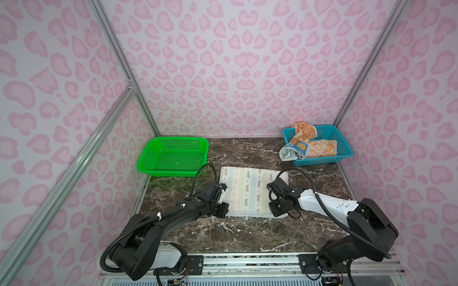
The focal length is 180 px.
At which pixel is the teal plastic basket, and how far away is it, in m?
(332, 132), 1.152 m
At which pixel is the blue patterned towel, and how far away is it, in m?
(289, 151), 1.000 m
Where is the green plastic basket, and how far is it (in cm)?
(168, 156), 111.8 cm
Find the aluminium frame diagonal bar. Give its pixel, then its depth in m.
(116, 112), 0.792 m
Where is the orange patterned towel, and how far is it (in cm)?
(302, 133), 111.7 cm
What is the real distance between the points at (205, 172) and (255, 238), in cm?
44.9
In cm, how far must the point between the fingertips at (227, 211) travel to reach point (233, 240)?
13.4
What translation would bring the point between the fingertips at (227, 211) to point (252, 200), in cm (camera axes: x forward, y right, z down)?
5.6, 12.5, -3.5
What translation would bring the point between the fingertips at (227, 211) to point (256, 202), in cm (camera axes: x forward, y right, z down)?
5.0, 14.5, -2.6
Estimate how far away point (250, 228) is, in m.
0.847
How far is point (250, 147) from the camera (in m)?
1.173
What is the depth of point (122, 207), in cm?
88.5
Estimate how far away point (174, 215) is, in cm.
52.7
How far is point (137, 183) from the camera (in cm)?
102.4
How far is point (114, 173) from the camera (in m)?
0.835
